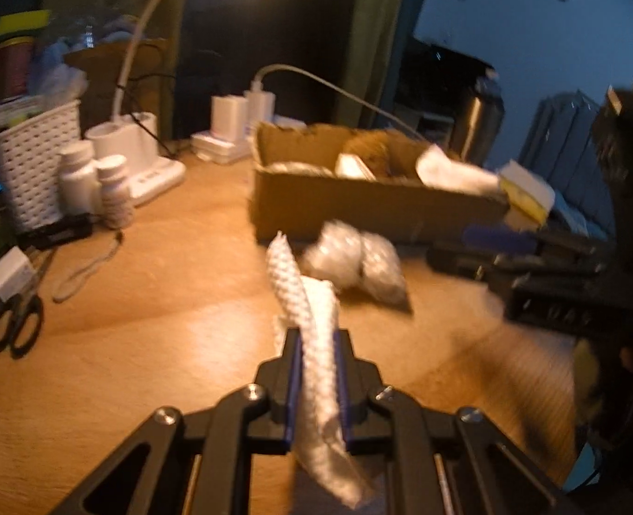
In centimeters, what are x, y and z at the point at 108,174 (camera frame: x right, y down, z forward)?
(-16.9, -7.0, 17.8)

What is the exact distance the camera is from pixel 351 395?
0.076 metres

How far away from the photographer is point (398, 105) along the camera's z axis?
1124mm

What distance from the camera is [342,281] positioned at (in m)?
0.192

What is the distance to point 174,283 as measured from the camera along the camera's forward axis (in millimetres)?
183

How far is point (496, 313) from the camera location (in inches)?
8.54

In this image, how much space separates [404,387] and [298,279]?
0.312 ft

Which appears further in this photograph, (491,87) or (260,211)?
(491,87)

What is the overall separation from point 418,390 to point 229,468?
5.40 inches

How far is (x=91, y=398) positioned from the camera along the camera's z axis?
105 millimetres

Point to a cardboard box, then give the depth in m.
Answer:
(364, 205), 0.218 m

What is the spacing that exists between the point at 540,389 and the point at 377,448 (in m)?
0.194

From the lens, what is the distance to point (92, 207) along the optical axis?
199 millimetres

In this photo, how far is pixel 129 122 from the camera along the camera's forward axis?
0.772ft

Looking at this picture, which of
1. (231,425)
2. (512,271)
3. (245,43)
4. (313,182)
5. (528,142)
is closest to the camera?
(231,425)

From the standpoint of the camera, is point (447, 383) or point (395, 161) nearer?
point (447, 383)

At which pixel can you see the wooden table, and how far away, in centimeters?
[154,301], 16.7 centimeters

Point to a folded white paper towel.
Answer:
(313,334)

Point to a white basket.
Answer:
(35, 162)

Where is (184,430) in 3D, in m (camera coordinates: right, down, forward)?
(-0.038, 0.049, 0.064)

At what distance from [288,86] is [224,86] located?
25.5cm
